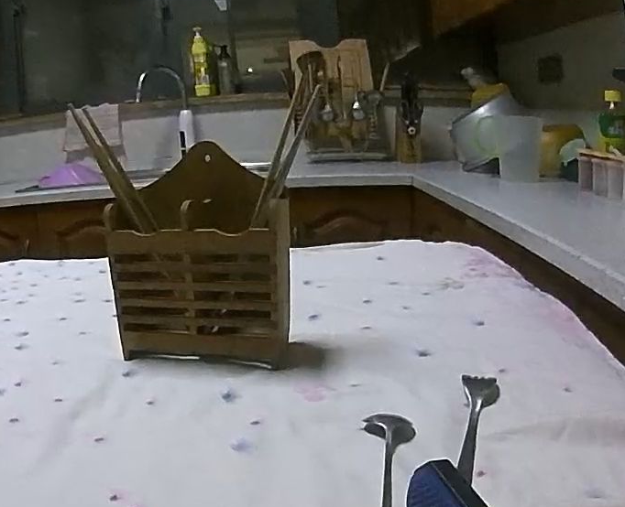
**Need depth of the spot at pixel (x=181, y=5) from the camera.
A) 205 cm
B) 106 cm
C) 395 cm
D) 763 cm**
A)

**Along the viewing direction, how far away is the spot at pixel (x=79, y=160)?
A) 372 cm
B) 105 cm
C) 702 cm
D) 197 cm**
D)

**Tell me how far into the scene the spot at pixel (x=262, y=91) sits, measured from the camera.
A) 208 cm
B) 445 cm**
A)

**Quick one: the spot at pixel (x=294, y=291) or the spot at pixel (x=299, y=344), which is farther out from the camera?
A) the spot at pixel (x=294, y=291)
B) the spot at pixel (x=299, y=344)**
A)

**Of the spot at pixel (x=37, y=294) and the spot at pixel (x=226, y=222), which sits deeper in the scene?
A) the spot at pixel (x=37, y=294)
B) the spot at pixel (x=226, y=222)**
A)

